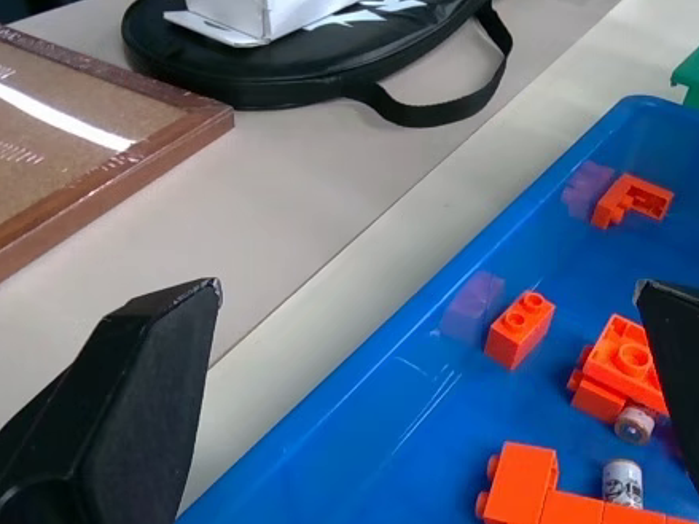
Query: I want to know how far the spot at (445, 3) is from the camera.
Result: About 46.2 cm
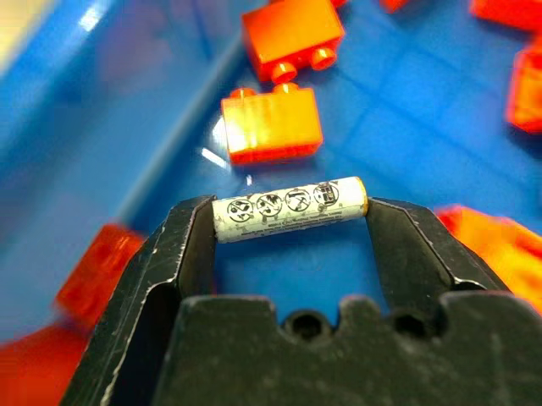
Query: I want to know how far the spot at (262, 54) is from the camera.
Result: About 10.9 cm
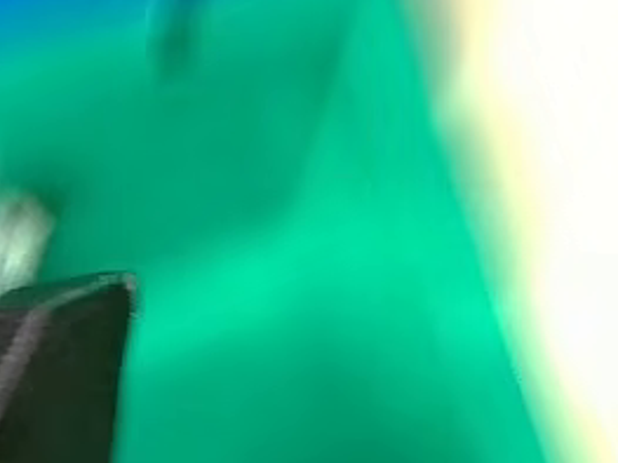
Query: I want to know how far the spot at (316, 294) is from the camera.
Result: About 21.6 cm
